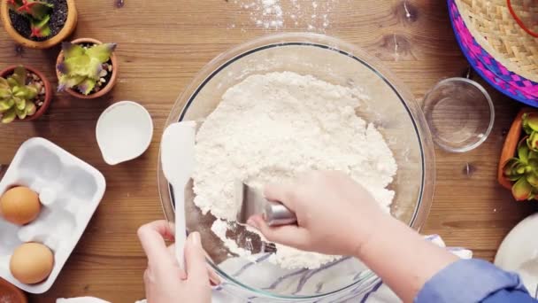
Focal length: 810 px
What's the camera's distance to the glass bowl rim at (x=343, y=50)?
It's about 94.4 centimetres away.
If you measured straight from the brown egg at (x=31, y=262) to the white plastic spatula at (x=179, y=173) with a ruler, what would you get?
I get 21.8 centimetres.
Measure the width of the brown egg at (x=31, y=262) from the image.
About 4.8 centimetres across.
open gripper how much for the terracotta pot at (x=105, y=87)?
7.3 centimetres
